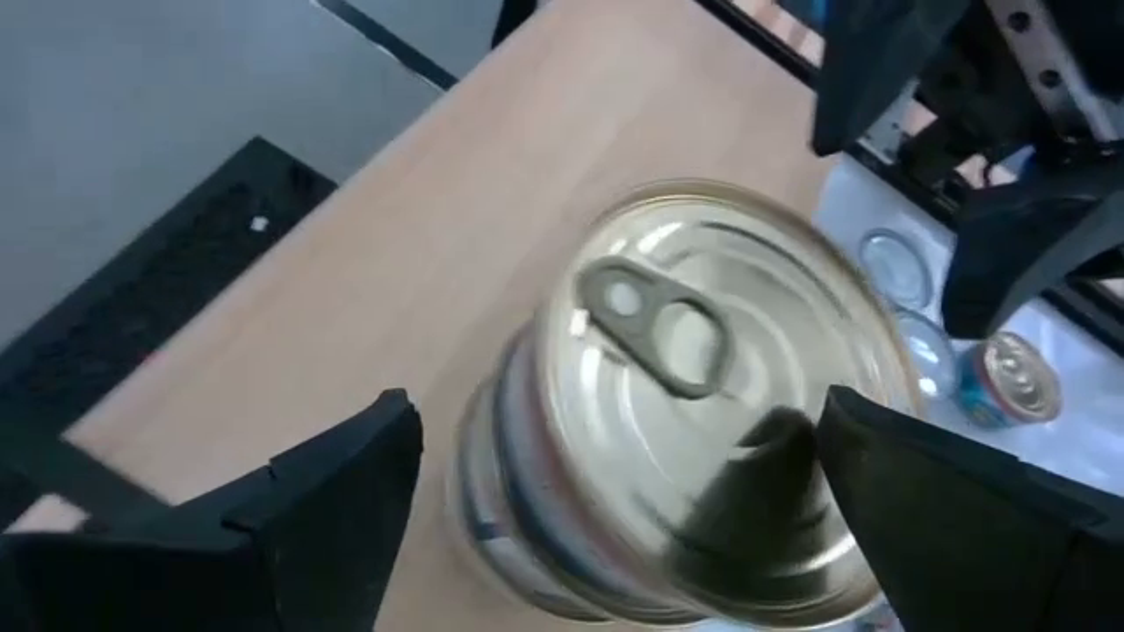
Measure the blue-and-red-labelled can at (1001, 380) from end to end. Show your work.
Physical size: about 8.8 cm
Edge pixels: (961, 380), (1058, 380)
Size in the image = 1058 - 961 = 97 px
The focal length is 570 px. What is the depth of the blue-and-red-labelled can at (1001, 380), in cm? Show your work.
Distance from the camera = focal length * physical size / size in the image = 570 * 8.8 / 97 = 51.7 cm
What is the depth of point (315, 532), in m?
0.069
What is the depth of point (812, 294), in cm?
12.4
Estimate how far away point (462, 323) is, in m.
0.209
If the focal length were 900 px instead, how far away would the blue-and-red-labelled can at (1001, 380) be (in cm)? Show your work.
Distance from the camera = focal length * physical size / size in the image = 900 * 8.8 / 97 = 81.6 cm
